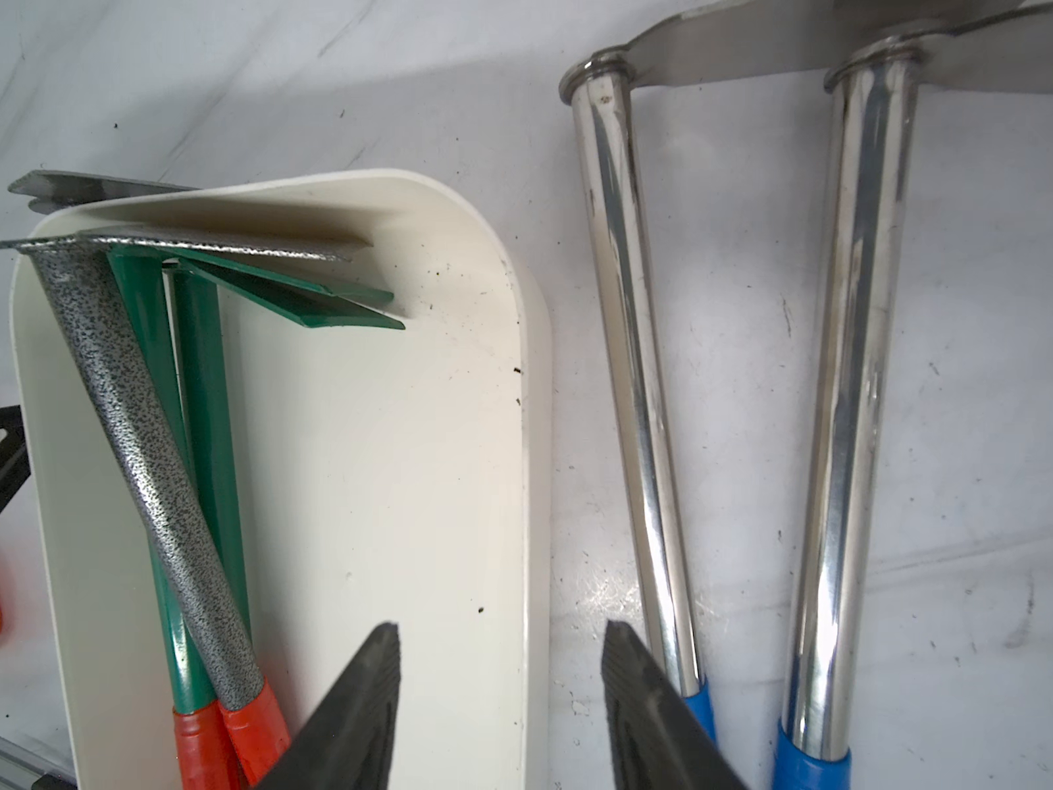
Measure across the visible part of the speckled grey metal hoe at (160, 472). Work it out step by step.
Physical span ≈ 21.0 cm
Endpoints: (45, 243), (256, 662)
Apparent span = √((256 - 45)² + (662 - 243)²) = 469 px
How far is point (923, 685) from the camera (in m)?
0.18
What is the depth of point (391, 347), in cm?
23.1
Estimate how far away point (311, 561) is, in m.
0.27
